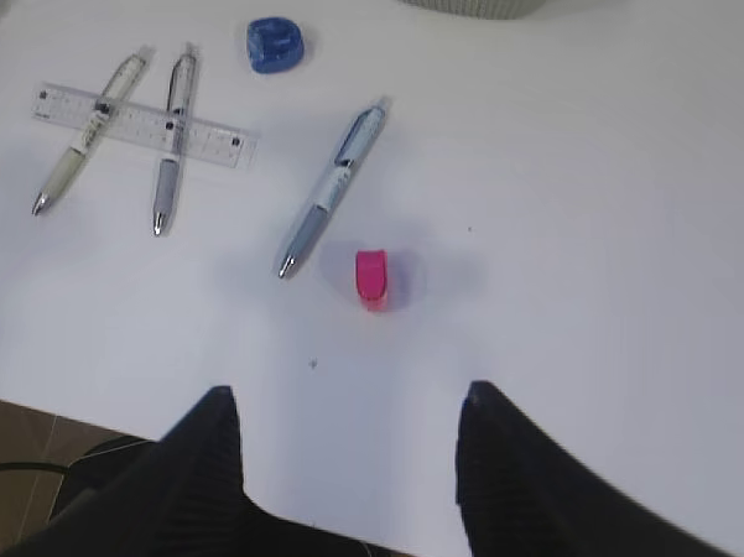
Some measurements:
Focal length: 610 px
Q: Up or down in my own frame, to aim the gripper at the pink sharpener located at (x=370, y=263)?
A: down
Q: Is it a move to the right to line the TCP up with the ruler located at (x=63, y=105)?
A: nope
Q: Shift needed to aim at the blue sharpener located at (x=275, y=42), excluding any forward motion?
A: left by 4.1 cm; up by 4.3 cm
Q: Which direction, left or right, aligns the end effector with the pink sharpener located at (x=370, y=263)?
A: right
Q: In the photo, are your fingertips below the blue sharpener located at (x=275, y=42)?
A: yep
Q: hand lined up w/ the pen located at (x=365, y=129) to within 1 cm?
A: nope
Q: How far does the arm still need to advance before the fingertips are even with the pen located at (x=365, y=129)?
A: 32.4 cm
